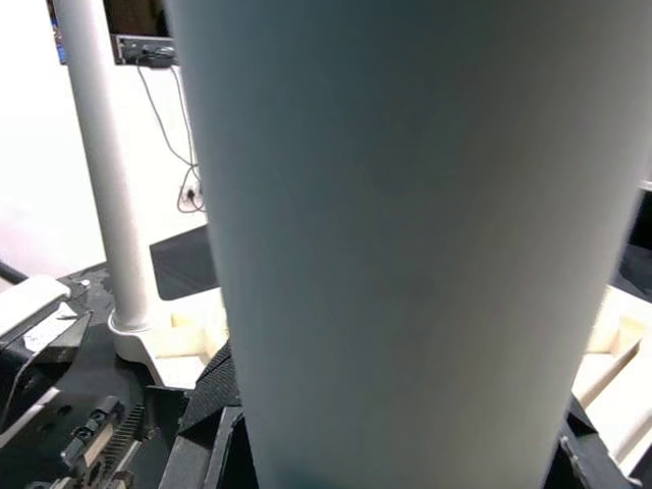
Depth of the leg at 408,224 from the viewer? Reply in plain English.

Relative to the camera, the leg at 408,224 sits at a depth of 1.6 inches.

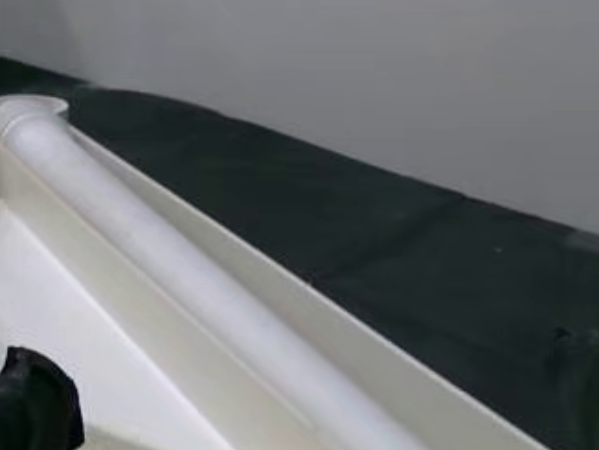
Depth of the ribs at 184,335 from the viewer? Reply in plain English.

Relative to the camera, the ribs at 184,335 sits at a depth of 10.5 inches.

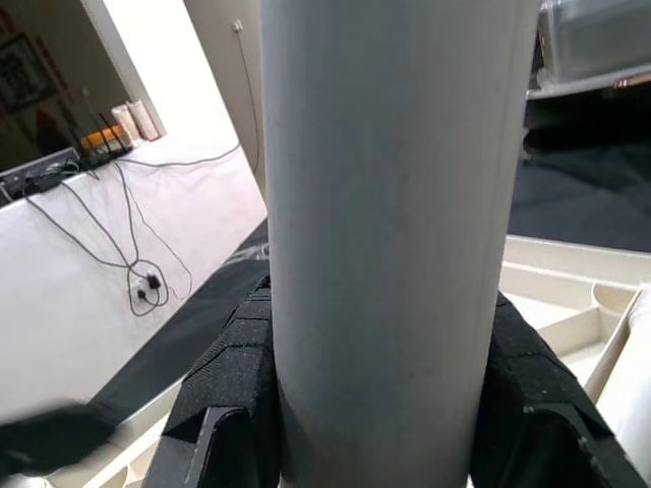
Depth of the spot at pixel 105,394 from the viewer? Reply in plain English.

Relative to the camera, the spot at pixel 105,394 sits at a depth of 19.4 inches.

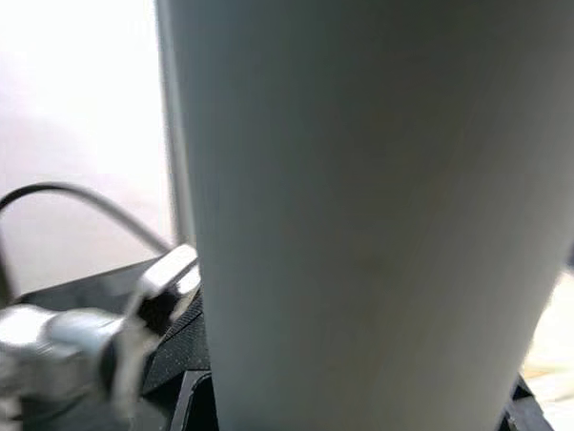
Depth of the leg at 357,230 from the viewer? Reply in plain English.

Relative to the camera, the leg at 357,230 sits at a depth of 1.6 inches.

